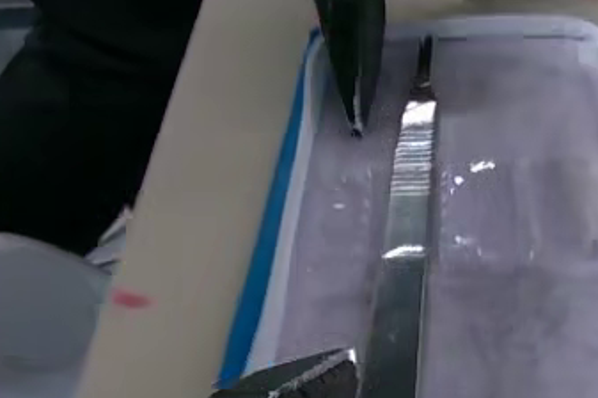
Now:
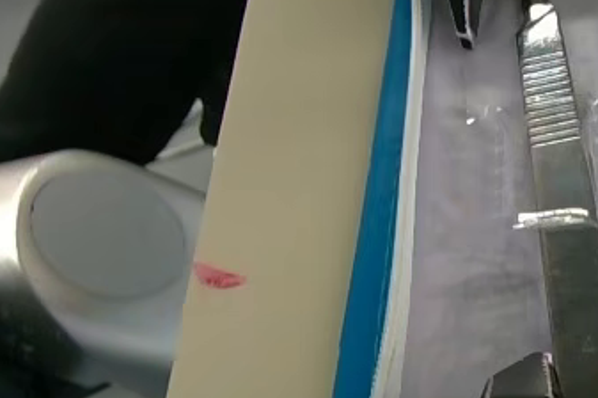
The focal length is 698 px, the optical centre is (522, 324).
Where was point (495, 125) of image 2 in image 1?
[367, 186]
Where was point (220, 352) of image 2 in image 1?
[129, 355]
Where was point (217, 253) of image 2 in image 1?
[133, 282]
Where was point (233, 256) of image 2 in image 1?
[145, 284]
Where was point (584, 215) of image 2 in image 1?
[427, 247]
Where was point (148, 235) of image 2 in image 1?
[72, 313]
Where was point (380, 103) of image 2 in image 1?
[276, 171]
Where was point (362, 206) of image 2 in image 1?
[255, 246]
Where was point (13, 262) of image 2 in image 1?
out of view
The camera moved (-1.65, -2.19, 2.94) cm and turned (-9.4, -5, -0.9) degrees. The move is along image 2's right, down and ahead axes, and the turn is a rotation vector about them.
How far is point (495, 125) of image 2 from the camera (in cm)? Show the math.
In image 1: (367, 186)
Lens distortion: small
Corrected for the turn = (367, 186) rotated by (9.4, 5, 0.9) degrees = (427, 63)
Disparity in x = 427 - 495 = -68 px
Pixels from centre = 427 - 522 = -95 px
Depth = (focal length × move right - pixels from centre × move ahead) / disparity = (698 × (-1.65) - (-95) × 2.94) / (-68) = (-1151.7 - (-279.3)) / (-68) = -872.4 / (-68) = 12.8 cm
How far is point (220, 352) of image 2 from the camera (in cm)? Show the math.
In image 1: (129, 355)
Lens distortion: small
Corrected for the turn = (129, 355) rotated by (9.4, 5, 0.9) degrees = (204, 236)
Disparity in y = 236 - 352 = -116 px
Pixels from centre = 236 - 324 = -88 px
Depth = (focal length × move down - pixels from centre × move ahead) / disparity = (698 × (-2.19) - (-88) × 2.94) / (-116) = (-1528.62 - (-258.72)) / (-116) = -1269.9 / (-116) = 10.9 cm
